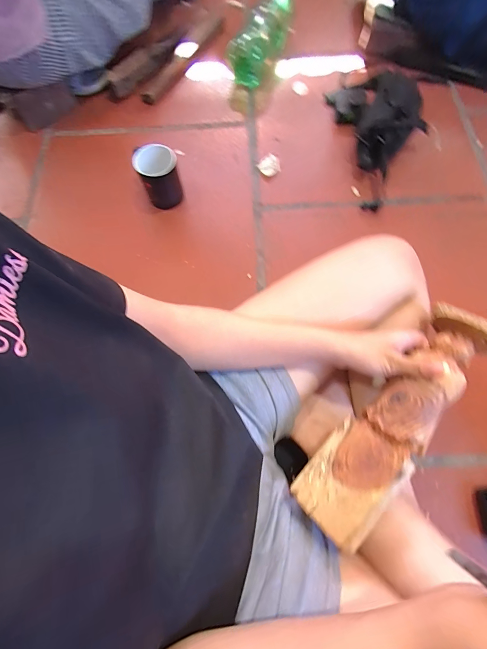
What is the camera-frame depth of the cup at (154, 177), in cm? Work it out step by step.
Edge pixels: (145, 144), (175, 207)
Actual size across the view ≈ 14.3 cm
Apparent size = √((175 − 145)² + (207 − 144)²) = 70 px
Focal length ≈ 300 px
Distance from the camera = focal length × actual size ÷ apparent size = 300 × 14.3 ÷ 70 = 61.3 cm
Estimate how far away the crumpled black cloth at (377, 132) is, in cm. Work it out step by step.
Edge pixels: (336, 89), (378, 210)
Actual size across the view ≈ 30.0 cm
Apparent size = √((378 − 336)² + (210 − 89)²) = 128 px
Distance from the camera = focal length × actual size ÷ apparent size = 300 × 30.0 ÷ 128 = 70.3 cm
